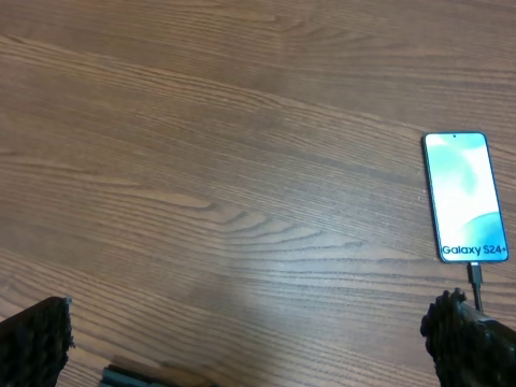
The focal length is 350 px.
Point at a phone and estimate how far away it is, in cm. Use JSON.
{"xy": [468, 218], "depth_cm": 40.2}
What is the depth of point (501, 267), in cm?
39.3
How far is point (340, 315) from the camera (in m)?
0.387
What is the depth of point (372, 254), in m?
0.402
